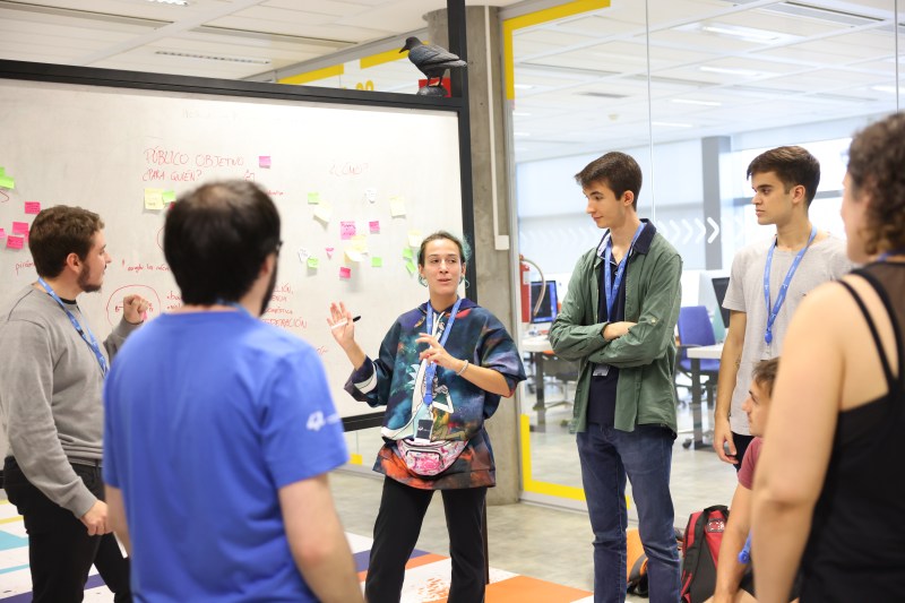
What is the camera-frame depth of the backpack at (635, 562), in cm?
415.6
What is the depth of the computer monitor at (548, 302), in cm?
621.5
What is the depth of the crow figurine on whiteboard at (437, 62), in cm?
417.2
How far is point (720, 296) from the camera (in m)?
5.078
